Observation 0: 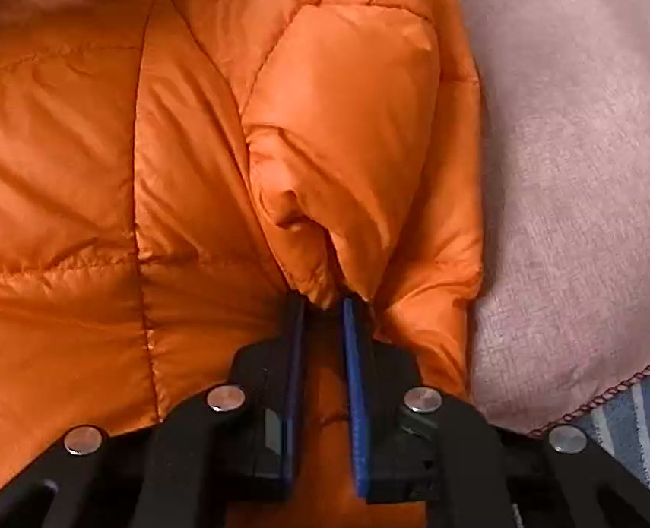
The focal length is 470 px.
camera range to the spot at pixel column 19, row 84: 4 inches.
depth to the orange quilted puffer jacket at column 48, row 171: 4 inches.
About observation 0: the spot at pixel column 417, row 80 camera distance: 4 inches.
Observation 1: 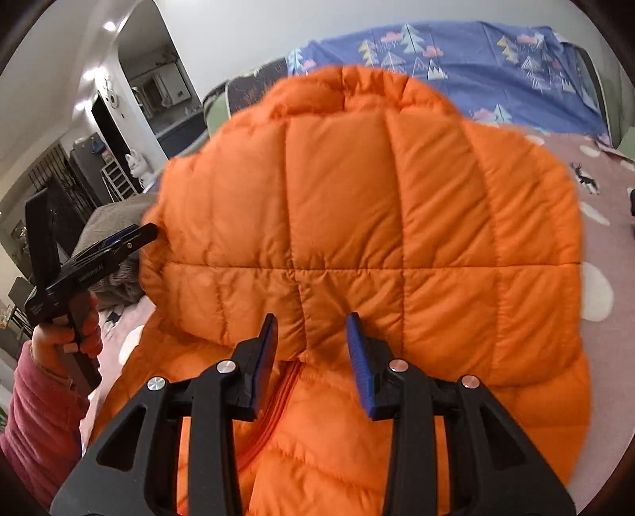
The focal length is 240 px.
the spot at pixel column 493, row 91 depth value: 22 inches.
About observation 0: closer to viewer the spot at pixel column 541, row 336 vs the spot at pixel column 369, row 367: The spot at pixel column 369, row 367.
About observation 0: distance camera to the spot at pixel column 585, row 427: 4 inches.
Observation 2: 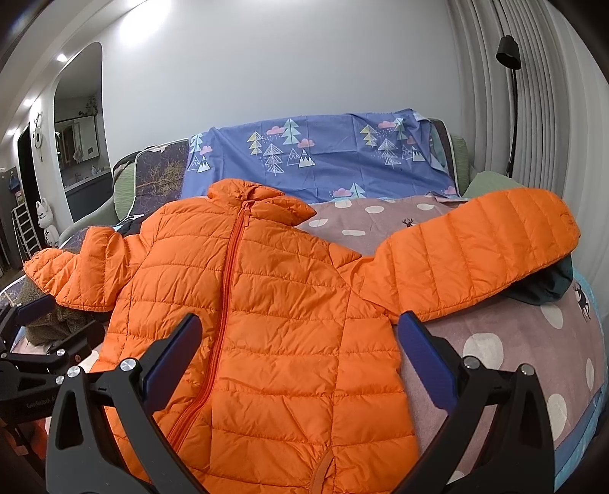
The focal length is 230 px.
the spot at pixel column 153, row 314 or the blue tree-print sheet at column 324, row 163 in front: The spot at pixel column 153, row 314.
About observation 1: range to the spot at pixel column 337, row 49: 31 inches.
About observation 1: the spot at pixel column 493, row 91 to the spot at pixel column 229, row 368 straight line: 42 inches.
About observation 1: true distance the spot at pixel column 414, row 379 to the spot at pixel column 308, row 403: 4 inches.
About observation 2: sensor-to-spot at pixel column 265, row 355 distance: 9 inches.
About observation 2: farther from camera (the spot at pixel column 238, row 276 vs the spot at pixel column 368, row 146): The spot at pixel column 368, row 146.
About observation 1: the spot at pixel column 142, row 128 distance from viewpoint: 80 inches.
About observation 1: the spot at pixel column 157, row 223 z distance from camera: 9 inches.
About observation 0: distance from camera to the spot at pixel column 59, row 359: 4 inches.
